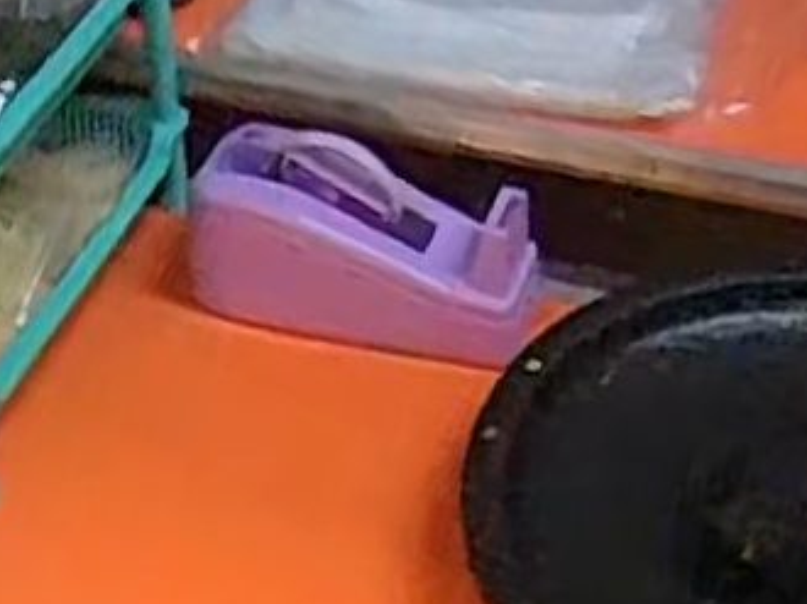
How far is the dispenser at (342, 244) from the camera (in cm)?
90.8
